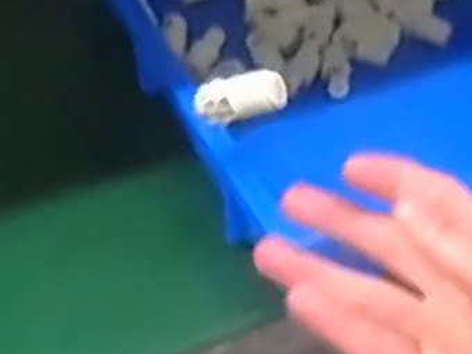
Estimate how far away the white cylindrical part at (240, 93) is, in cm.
46.2
